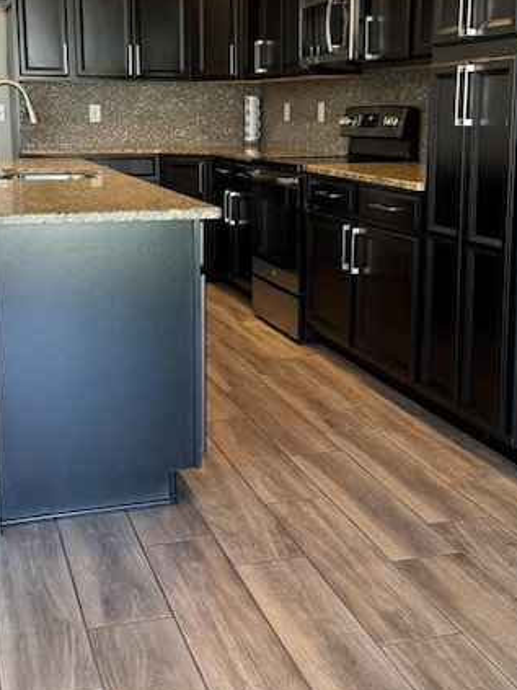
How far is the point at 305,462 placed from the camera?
3.11m

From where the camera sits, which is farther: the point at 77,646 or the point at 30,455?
the point at 30,455

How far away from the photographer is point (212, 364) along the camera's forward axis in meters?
4.22

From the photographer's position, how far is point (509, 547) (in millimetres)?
2529

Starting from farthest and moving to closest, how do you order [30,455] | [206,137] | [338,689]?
1. [206,137]
2. [30,455]
3. [338,689]

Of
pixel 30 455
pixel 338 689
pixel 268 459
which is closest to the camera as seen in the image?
pixel 338 689

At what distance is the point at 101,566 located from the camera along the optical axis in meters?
2.40

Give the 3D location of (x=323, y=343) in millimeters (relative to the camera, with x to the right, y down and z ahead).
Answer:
(322, -14, 4602)

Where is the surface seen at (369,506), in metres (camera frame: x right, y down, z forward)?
(0.32, 0.47, 2.77)

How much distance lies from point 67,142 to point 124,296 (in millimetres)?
3862

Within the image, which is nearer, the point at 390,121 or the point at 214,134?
the point at 390,121

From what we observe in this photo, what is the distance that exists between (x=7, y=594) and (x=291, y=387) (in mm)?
1858

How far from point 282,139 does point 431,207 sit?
3.01m

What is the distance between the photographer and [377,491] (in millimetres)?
2880

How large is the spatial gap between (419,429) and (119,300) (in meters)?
1.36

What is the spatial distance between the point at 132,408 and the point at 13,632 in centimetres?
76

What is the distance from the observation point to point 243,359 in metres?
4.31

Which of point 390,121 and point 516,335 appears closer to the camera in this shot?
point 516,335

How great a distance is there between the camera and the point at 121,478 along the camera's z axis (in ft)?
8.94

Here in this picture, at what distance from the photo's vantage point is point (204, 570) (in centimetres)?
240

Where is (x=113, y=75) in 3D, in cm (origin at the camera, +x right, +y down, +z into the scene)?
(-95, -176, 585)

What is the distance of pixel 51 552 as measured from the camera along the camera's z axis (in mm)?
2480

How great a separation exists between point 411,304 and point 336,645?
66.3 inches
